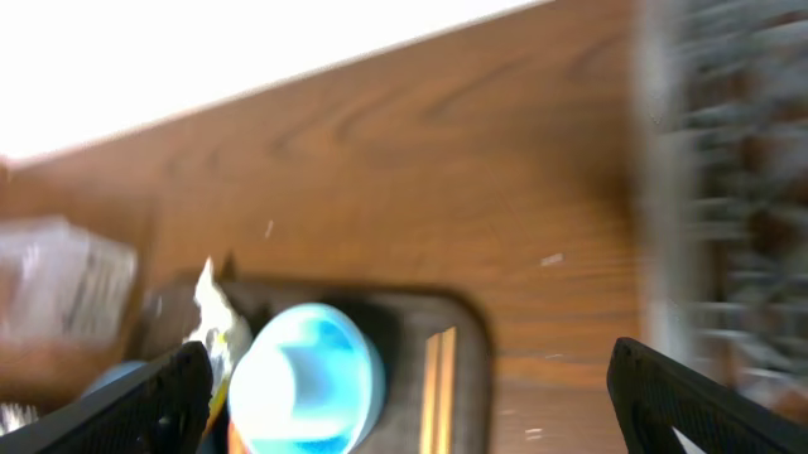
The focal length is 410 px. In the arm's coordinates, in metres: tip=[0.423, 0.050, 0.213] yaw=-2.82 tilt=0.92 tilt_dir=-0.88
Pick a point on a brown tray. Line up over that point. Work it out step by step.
Brown tray: at (399, 314)
Going straight down, the gripper lands at: (541, 393)
Error right in the image ≈ -0.105 m
Error up in the image ≈ 0.061 m
Image right, in the arm's axes = (cos(yaw), sin(yaw)) = (cos(-2.82), sin(-2.82)) = (-0.949, -0.316)
Image up, in the arm's axes = (-sin(yaw), cos(yaw)) = (0.316, -0.949)
Move = error right × image right + error up × image up = -0.105 × (-0.949, -0.316) + 0.061 × (0.316, -0.949) = (0.119, -0.025) m
Target = tip + move = (0.423, 0.050) + (0.119, -0.025) = (0.542, 0.025) m
Length of the move = √(0.119² + (-0.025)²) = 0.122 m
Lined up already (within 0.02 m)? 0.122 ≥ 0.02, so no
